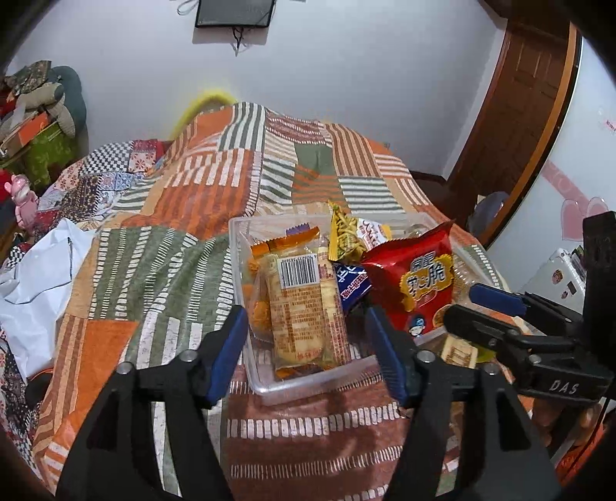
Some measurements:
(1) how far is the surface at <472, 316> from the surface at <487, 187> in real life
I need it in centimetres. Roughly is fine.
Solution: 209
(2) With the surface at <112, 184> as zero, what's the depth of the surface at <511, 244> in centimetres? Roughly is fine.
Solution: 39
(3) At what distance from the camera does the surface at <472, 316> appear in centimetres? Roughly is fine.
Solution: 11
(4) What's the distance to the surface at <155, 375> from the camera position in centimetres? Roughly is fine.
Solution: 6
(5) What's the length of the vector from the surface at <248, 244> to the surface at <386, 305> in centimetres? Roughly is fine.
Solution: 13
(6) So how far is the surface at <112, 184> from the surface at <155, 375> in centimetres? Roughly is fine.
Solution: 85
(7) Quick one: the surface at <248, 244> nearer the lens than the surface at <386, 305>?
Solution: No.
